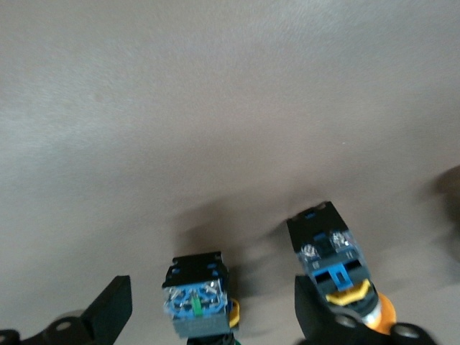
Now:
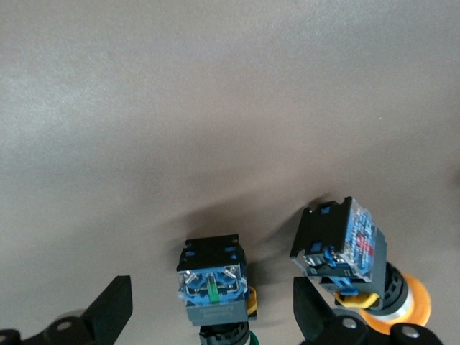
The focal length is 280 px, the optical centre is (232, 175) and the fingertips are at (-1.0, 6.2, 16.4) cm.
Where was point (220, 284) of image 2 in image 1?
[203, 299]
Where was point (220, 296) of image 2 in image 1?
[203, 310]
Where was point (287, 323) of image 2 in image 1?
[271, 333]
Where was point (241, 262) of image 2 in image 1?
[220, 278]
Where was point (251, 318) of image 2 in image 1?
[234, 329]
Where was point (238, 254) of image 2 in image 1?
[218, 271]
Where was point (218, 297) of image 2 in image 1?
[202, 311]
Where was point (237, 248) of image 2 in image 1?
[218, 265]
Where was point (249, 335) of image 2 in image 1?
[235, 344]
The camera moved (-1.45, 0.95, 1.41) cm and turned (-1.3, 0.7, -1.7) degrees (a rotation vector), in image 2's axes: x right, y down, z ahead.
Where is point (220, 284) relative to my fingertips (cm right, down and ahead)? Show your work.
Same point in image 1: (203, 299)
Lens distortion: small
Without the rotation = (203, 299) rotated by (1.3, -0.7, 1.7) degrees = (196, 291)
Disparity in x = 196 - 220 = -24 px
Pixels from centre = 196 - 232 = -36 px
Depth = (focal length · move right - pixels from centre · move ahead) / disparity = (280 · (-1.45) - (-36) · 1.41) / (-24) = (-406 - (-50.76)) / (-24) = -355.24 / (-24) = 14.8 cm
Right of the camera = (x - centre x) · depth / focal length = (220 - 232) · 14.8 / 280 = -0.6 cm
Down from the camera = (y - centre y) · depth / focal length = (284 - 175) · 14.8 / 280 = 5.8 cm
From the fingertips = (right, down, depth) - fingertips = (-0.6, 5.8, 14.8) - (-1.0, 6.2, 16.4) = (0.4, -0.4, -1.6) cm
If I closed now, would that point be between the fingertips? yes
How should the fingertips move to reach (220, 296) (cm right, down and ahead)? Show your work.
Same point in image 1: (203, 310)
Lens distortion: small
Without the rotation = (203, 310) rotated by (1.3, -0.7, 1.7) degrees = (196, 301)
Disparity in x = 196 - 220 = -24 px
Pixels from centre = 196 - 232 = -36 px
Depth = (focal length · move right - pixels from centre · move ahead) / disparity = (280 · (-1.45) - (-36) · 1.41) / (-24) = (-406 - (-50.76)) / (-24) = -355.24 / (-24) = 14.8 cm
Right of the camera = (x - centre x) · depth / focal length = (220 - 232) · 14.8 / 280 = -0.6 cm
Down from the camera = (y - centre y) · depth / focal length = (296 - 175) · 14.8 / 280 = 6.4 cm
From the fingertips = (right, down, depth) - fingertips = (-0.6, 6.4, 14.8) - (-1.0, 6.2, 16.4) = (0.4, 0.2, -1.6) cm
If I closed now, would that point be between the fingertips? yes
